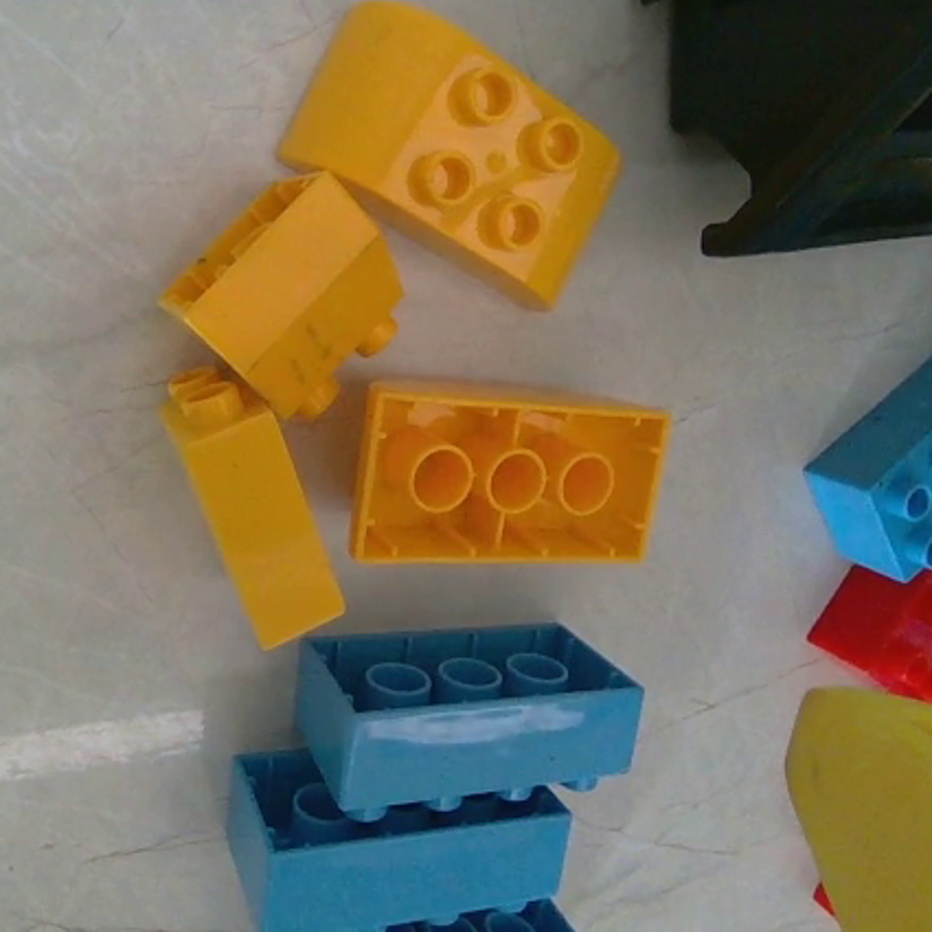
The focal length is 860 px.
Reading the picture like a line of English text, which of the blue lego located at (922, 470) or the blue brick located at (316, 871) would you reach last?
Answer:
the blue lego
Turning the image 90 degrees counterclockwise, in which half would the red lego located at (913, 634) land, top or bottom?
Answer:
top
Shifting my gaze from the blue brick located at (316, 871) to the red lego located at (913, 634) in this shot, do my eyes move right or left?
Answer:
right
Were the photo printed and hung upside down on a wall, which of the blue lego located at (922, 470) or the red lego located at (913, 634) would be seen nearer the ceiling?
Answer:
the red lego
